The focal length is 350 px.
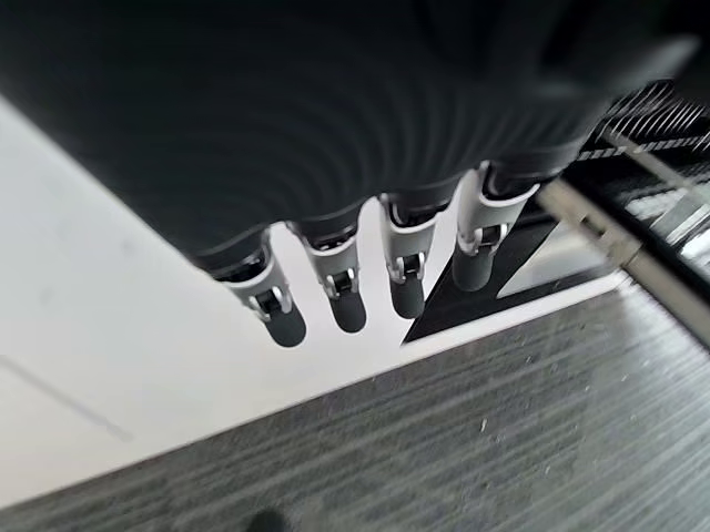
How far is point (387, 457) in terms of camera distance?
657 millimetres

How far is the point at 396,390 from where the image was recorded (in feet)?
2.293

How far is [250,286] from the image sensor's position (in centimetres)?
9.2

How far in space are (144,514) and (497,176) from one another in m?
0.670

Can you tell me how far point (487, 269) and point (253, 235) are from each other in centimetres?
9.9

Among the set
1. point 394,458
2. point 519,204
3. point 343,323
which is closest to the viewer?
point 519,204

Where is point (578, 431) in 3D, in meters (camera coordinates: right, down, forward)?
(0.508, 0.344, 0.819)

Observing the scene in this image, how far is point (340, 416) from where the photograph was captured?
648mm

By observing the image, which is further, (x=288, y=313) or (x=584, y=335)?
(x=584, y=335)

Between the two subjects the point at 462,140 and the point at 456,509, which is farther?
the point at 456,509

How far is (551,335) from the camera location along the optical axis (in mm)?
872

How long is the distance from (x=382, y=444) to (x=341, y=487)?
0.102m

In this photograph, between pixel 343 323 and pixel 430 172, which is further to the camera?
pixel 343 323

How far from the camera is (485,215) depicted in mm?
98

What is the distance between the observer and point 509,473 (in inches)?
28.94

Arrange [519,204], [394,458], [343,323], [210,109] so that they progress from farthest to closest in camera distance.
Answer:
[394,458]
[343,323]
[519,204]
[210,109]

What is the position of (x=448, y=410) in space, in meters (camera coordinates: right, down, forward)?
(0.180, 0.261, 0.726)

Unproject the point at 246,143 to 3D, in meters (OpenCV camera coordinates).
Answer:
(-0.016, -0.019, 0.048)

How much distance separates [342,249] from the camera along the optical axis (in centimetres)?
11.5

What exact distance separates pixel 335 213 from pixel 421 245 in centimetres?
6.6

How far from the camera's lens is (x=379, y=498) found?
0.635 metres

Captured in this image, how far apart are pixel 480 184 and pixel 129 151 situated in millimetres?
72
